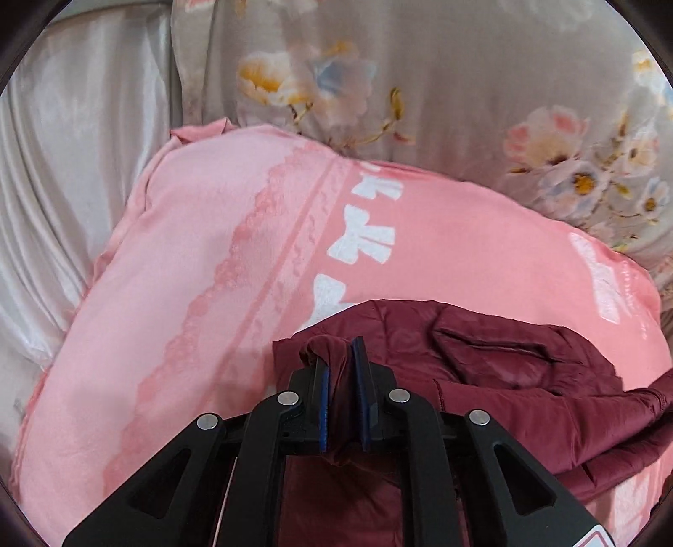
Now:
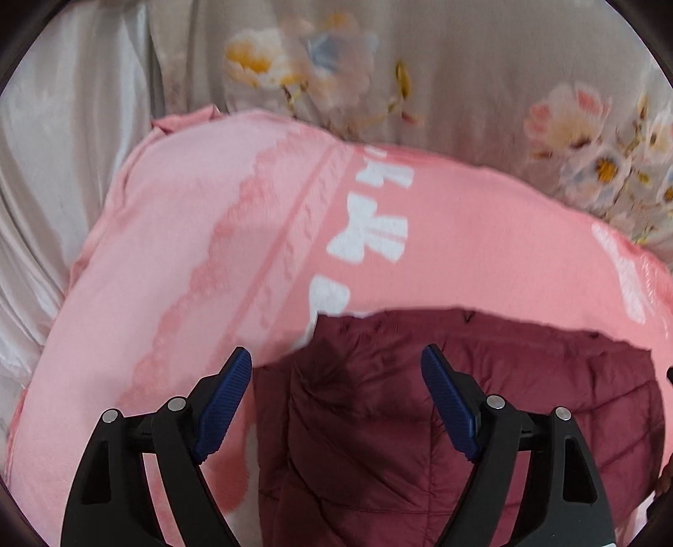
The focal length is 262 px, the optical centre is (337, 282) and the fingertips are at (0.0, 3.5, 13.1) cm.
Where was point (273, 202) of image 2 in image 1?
[283, 211]
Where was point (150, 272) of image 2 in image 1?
[177, 267]
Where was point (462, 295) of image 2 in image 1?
[440, 292]
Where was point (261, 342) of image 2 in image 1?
[275, 324]
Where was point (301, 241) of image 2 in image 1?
[306, 245]
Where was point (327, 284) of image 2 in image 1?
[328, 280]
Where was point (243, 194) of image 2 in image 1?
[258, 203]
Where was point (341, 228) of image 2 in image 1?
[339, 235]
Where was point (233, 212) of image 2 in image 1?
[250, 218]
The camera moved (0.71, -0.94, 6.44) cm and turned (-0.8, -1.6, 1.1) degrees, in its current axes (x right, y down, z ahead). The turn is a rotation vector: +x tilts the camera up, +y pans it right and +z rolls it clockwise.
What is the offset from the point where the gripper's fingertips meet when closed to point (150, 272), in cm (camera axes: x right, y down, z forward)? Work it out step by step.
Same point in image 1: (177, 267)
Lens distortion: too large to triangulate
Depth by eye ≈ 23.8 cm
Right of the camera ≈ -21.0 cm
Down from the camera ≈ -1.1 cm
From the fingertips = (right, down, depth) - fingertips = (-21.0, -1.1, 23.8) - (0.0, 3.5, 13.1) = (-21.0, -4.6, 10.7) cm
Is that point where the fingertips would close? no
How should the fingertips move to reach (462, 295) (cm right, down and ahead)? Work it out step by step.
Same point in image 1: (440, 292)
Lens distortion: too large to triangulate
Depth by eye ≈ 27.2 cm
Right of the camera ≈ 14.2 cm
Down from the camera ≈ 1.4 cm
From the fingertips = (right, down, depth) - fingertips = (14.2, 1.4, 27.2) - (0.0, 3.5, 13.1) = (14.2, -2.1, 14.1) cm
Is that point where the fingertips would close? no
